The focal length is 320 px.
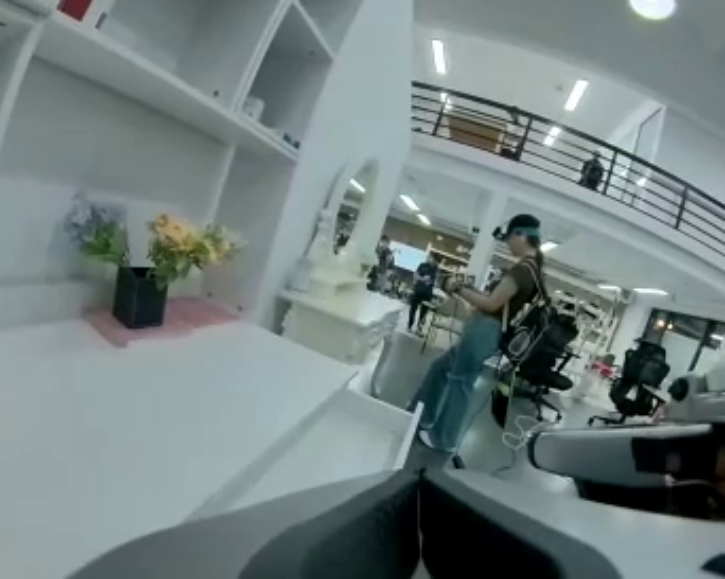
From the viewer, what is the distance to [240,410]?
1.795 feet

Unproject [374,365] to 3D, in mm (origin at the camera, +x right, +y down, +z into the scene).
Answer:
(84, 603, 2485)

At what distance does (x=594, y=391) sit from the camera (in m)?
3.70

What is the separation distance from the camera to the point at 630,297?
4.56 metres

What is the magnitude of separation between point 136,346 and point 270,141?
1.882 ft

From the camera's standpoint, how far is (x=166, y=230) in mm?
587

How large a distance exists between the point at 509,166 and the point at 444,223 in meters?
1.46

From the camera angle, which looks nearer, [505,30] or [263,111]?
[263,111]

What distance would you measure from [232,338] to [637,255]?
18.308 ft

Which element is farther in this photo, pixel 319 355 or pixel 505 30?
pixel 505 30

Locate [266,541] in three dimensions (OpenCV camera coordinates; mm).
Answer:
(-24, 57, 61)

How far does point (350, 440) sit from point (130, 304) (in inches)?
24.10

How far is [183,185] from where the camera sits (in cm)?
88.0

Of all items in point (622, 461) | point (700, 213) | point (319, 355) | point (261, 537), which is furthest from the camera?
point (700, 213)

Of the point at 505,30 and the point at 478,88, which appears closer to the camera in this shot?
the point at 505,30

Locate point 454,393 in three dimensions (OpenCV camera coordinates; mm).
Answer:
(561, 644, 1848)

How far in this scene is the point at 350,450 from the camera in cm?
71.4

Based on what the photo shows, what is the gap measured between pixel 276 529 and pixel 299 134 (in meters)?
0.99

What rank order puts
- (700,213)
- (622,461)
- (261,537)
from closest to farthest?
(261,537) → (622,461) → (700,213)

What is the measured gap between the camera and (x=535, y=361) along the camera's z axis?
127.54 inches

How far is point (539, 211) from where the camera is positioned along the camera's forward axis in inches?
160.76

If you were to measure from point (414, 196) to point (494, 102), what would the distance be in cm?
189.9

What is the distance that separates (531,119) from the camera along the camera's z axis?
3.99 metres
